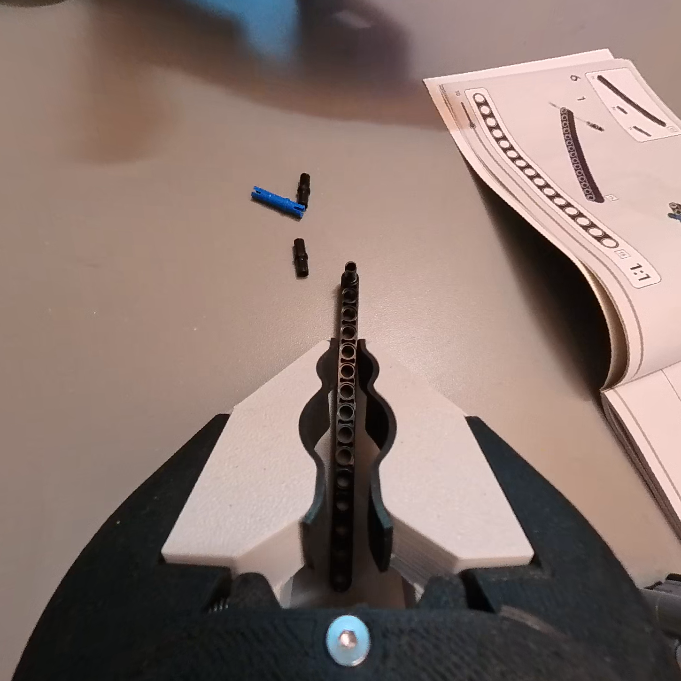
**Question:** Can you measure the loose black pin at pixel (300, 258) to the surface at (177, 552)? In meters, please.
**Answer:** 0.125m

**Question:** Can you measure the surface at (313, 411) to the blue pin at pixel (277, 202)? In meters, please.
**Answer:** 0.110m

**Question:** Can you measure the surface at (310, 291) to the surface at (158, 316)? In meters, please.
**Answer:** 0.061m

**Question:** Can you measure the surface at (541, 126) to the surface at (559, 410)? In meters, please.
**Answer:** 0.155m

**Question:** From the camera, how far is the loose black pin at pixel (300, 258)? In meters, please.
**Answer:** 0.164m

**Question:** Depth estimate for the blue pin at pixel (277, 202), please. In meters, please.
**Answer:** 0.174m

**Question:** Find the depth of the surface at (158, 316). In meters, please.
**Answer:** 0.154m

